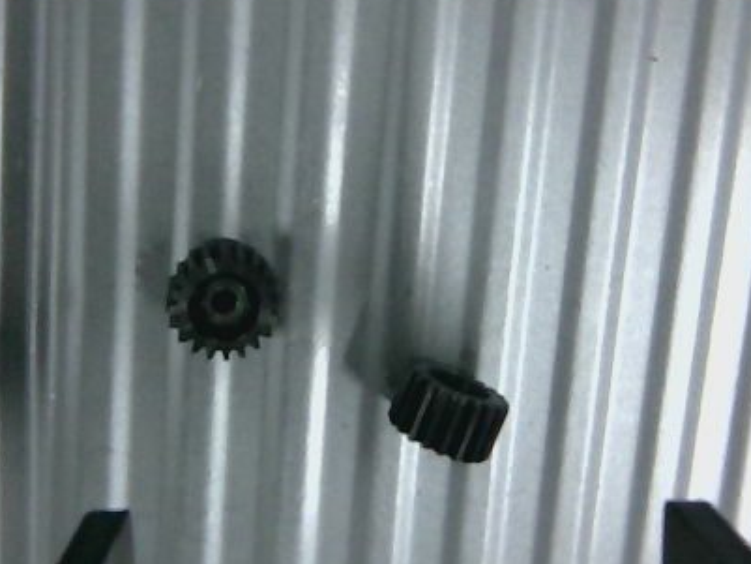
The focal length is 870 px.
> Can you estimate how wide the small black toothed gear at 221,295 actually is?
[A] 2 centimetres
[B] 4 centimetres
[A] 2 centimetres
